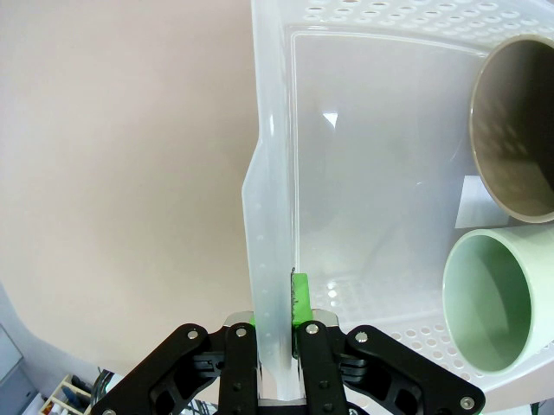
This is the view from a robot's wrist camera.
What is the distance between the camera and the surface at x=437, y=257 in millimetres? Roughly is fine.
225 mm.

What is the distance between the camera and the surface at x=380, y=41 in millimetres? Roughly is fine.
165 mm.

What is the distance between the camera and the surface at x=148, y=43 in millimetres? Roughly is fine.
199 mm.

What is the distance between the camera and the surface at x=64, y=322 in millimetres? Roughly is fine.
383 mm.

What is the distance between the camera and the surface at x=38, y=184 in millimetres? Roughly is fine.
280 mm.

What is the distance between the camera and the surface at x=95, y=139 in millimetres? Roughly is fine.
242 mm.

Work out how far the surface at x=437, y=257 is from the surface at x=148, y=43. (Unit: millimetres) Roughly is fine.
278 mm.

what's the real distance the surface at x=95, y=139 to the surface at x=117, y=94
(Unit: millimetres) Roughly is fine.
49 mm.

